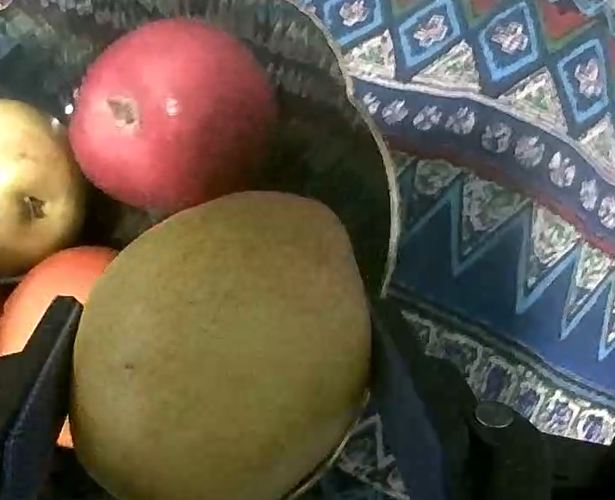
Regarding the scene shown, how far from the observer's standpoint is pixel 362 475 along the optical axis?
16.3 cm

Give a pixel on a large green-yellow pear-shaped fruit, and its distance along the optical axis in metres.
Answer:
[224,364], 0.090 metres

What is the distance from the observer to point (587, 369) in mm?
178

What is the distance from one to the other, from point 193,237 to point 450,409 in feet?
0.190

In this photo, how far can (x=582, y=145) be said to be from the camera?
17.9 cm

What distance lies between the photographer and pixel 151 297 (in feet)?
0.311

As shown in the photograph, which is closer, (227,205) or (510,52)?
(227,205)

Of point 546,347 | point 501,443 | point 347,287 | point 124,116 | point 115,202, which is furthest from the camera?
point 115,202

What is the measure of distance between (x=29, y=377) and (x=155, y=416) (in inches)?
0.91

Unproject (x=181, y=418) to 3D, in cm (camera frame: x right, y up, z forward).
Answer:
(-2.1, -3.0, 8.8)

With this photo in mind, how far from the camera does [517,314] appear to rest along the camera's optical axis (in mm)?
173

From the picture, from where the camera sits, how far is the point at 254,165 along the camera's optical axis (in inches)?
6.63

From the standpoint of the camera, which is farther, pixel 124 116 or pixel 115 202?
pixel 115 202

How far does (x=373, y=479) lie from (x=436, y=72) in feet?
0.488

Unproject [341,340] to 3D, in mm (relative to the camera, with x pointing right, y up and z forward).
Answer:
(7, -18, 102)

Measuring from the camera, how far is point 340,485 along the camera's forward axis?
16.3cm

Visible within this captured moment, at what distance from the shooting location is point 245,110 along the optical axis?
15.9cm

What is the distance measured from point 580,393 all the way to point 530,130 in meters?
0.098
